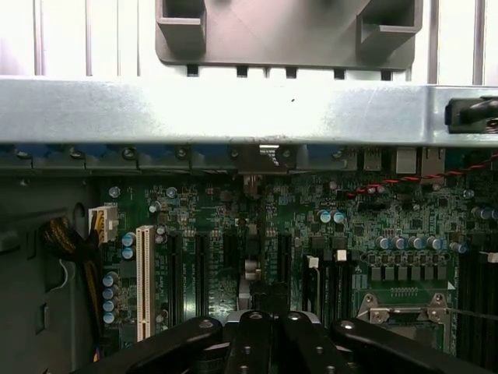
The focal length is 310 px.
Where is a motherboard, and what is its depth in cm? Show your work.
Pixel: (294, 243)
Edge pixels: (103, 260), (460, 261)
Apparent size = √((460 − 103)² + (261 − 260)²) = 357 px
Actual size ≈ 27.2 cm
Distance from the camera = focal length × actual size / apparent size = 310 × 27.2 / 357 = 23.6 cm
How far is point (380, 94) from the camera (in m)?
0.080
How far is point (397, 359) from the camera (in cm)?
8.4
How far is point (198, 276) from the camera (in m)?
0.226
